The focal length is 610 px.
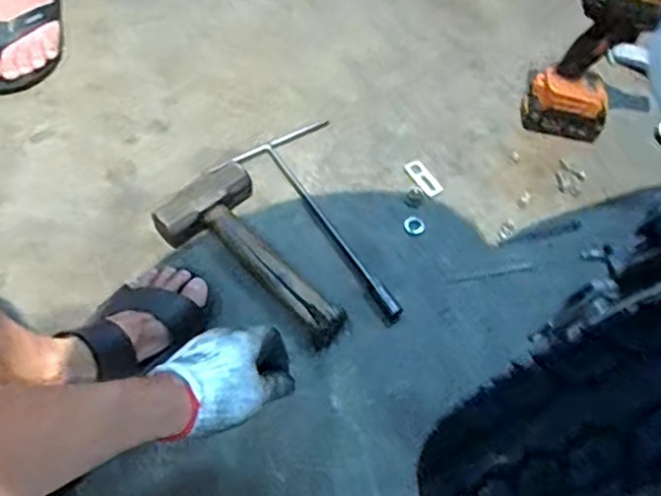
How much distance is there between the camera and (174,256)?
2.456 feet

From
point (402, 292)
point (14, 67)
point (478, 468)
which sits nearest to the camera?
point (478, 468)

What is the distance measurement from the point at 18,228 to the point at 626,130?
83.7 cm

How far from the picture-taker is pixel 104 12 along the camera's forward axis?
100.8 centimetres

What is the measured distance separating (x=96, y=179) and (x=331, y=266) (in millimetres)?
328

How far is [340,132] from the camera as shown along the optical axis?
2.852ft

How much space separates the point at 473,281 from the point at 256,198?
301mm

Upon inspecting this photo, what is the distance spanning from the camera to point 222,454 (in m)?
0.619

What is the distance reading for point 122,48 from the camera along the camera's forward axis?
0.952 metres

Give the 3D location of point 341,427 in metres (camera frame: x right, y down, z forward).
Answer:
(0.012, 0.191, 0.650)

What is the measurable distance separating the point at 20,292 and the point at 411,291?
1.517ft

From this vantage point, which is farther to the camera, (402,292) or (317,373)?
(402,292)

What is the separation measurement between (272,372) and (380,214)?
1.128 feet

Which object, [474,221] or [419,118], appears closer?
[474,221]

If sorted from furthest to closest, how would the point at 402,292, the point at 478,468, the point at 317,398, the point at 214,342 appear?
the point at 402,292 > the point at 317,398 > the point at 214,342 > the point at 478,468

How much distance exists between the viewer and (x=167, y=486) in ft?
1.985

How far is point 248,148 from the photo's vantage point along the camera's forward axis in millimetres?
839

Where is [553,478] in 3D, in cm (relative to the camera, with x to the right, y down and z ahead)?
(10.4, 10.7, 28.3)

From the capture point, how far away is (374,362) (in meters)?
0.696

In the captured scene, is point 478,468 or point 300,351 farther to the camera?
point 300,351

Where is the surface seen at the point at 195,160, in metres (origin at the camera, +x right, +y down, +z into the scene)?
(-0.184, -0.120, 0.832)

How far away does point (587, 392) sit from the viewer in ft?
0.901

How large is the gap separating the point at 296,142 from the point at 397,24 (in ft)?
1.064
